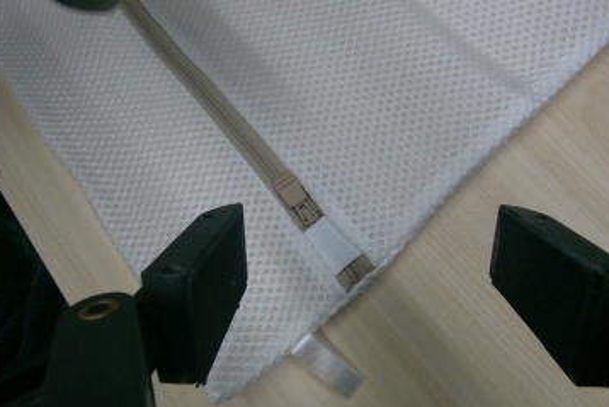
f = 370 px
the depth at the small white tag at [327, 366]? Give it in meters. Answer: About 0.16 m.
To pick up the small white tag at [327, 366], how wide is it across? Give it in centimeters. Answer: About 1 cm.
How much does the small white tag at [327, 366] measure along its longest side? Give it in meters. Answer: About 0.03 m.
